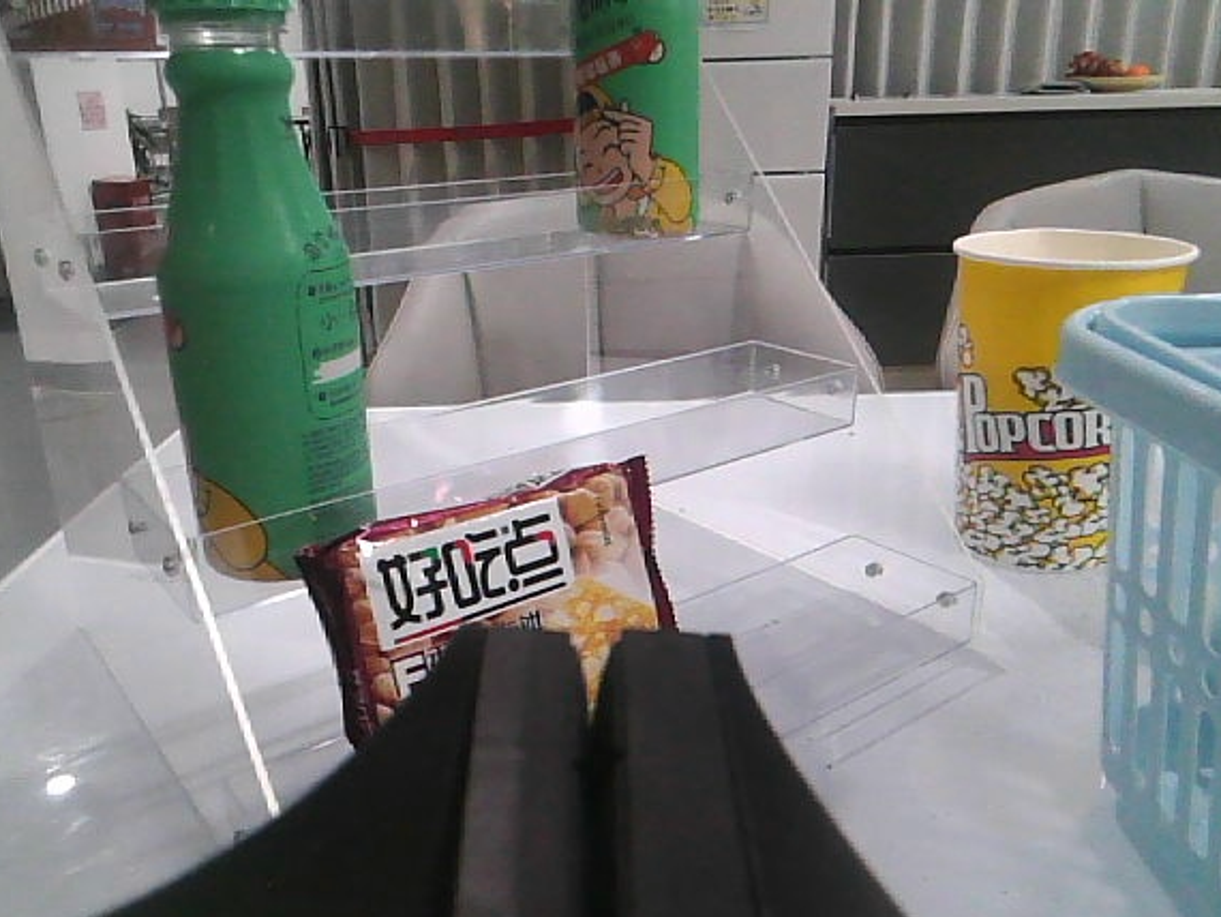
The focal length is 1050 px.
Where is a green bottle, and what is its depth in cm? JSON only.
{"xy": [258, 290], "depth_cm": 34.6}
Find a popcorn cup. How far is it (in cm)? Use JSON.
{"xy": [1033, 444], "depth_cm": 57.0}
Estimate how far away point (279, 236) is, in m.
0.35
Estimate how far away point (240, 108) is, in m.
0.34
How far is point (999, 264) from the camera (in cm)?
55.1
